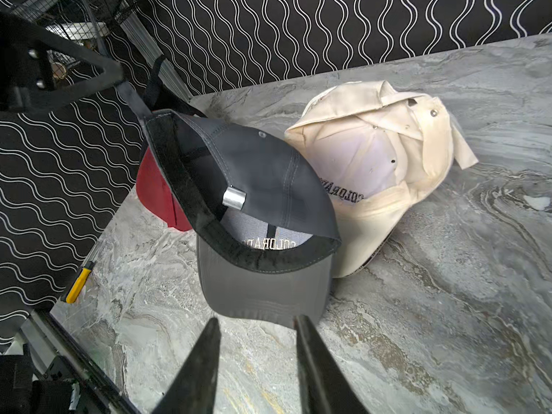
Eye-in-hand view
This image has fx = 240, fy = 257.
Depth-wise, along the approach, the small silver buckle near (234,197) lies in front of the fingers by 0.14 metres.
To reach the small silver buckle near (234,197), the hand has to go left.
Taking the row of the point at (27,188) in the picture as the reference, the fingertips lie below it.
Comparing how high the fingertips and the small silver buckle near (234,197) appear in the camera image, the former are lower.
